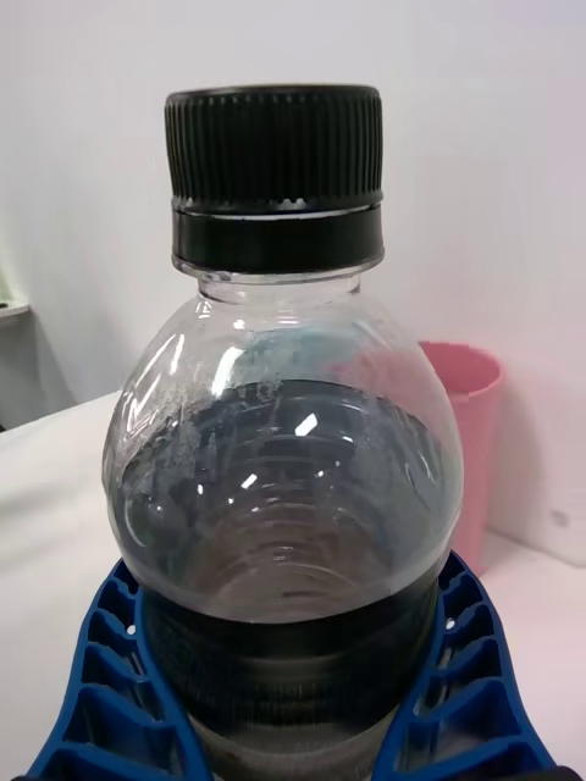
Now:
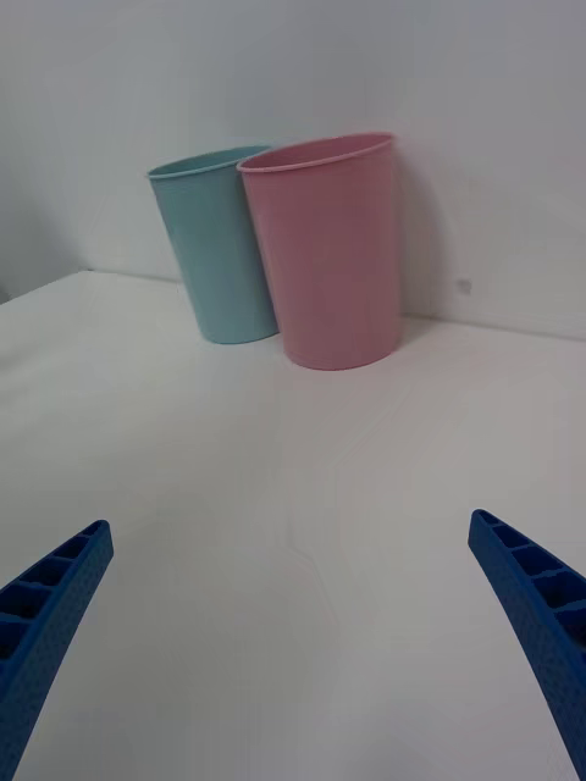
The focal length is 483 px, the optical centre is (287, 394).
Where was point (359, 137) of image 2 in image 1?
[458, 347]
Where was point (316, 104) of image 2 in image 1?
[414, 303]
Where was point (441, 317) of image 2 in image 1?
[530, 544]
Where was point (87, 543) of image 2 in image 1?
on the gripper
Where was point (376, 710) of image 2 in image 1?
out of view
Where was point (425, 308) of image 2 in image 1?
[509, 526]
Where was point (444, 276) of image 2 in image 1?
[538, 502]
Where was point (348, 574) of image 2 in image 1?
out of view
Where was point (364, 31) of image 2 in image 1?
[477, 251]
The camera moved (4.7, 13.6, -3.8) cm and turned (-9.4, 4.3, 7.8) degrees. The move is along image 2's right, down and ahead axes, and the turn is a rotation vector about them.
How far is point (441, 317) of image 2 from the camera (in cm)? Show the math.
In image 1: (530, 544)
Lens distortion: small
Without the rotation = (530, 544) rotated by (9.4, -4.3, -7.8) degrees = (491, 428)
Disparity in y = 428 − 317 = 111 px
Pixels from centre = 428 − 394 = 34 px
Depth = (focal length × move down − pixels from centre × move ahead) ÷ disparity = (483 × 13.6 − 34 × (-3.8)) ÷ 111 = (6568.8 − (-129.2)) ÷ 111 = 6698 ÷ 111 = 60.3 cm
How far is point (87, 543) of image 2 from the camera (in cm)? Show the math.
In image 1: it moves with the camera, so can't triangulate
Depth ≈ 12.6 cm
